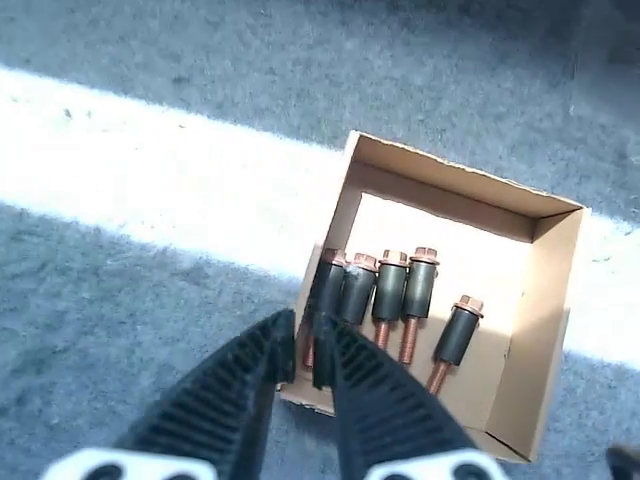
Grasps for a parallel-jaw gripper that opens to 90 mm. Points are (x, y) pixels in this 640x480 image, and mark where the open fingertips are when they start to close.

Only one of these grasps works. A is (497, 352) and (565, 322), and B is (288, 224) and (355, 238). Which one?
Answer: B

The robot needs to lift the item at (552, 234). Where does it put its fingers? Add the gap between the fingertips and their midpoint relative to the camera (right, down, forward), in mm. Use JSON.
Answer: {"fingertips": [[496, 323], [567, 351]], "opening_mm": 49, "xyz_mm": [127, 61, 287]}

